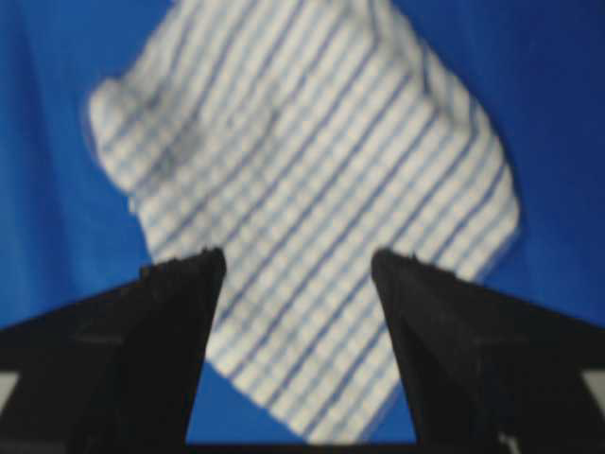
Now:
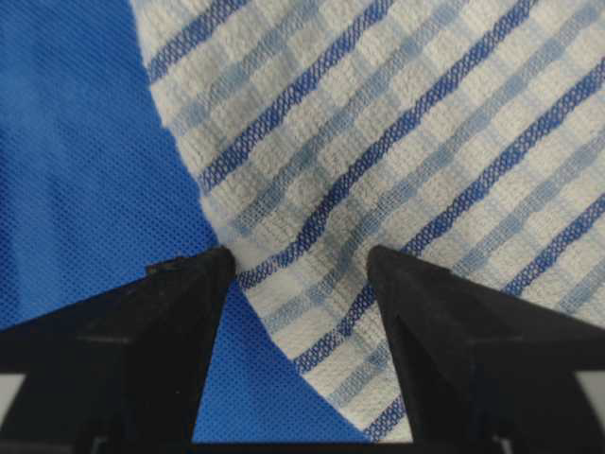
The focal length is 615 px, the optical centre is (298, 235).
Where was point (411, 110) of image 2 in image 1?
[266, 257]
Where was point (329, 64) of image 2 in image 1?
[227, 242]
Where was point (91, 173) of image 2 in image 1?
hidden
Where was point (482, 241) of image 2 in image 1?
[306, 311]
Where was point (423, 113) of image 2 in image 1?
[272, 257]
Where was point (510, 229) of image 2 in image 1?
[318, 304]
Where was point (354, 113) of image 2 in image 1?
[241, 261]
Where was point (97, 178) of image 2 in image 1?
hidden
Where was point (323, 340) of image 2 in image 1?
[239, 366]
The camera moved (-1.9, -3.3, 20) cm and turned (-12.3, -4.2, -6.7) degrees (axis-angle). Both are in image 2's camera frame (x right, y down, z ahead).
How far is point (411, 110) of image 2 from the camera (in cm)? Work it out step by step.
In image 1: (266, 257)
Lens distortion: small
Without the rotation = (266, 257) rotated by (12.3, 4.2, 6.7) degrees = (316, 123)
Parallax in x = 316 - 411 = -95 px
Pixels from centre = 316 - 298 = 18 px
Depth = (focal length * move right - pixels from centre * move ahead) / parallax = (615 * (-1.9) - 18 * 20) / (-95) = (-1168.5 - 360) / (-95) = -1528.5 / (-95) = 16.1 cm
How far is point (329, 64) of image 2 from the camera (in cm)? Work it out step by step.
In image 1: (227, 242)
Lens distortion: small
Without the rotation = (227, 242) rotated by (12.3, 4.2, 6.7) degrees = (279, 103)
Parallax in x = 279 - 329 = -50 px
Pixels from centre = 279 - 298 = -19 px
Depth = (focal length * move right - pixels from centre * move ahead) / parallax = (615 * (-1.9) - (-19) * 20) / (-50) = (-1168.5 - (-380)) / (-50) = -788.5 / (-50) = 15.8 cm
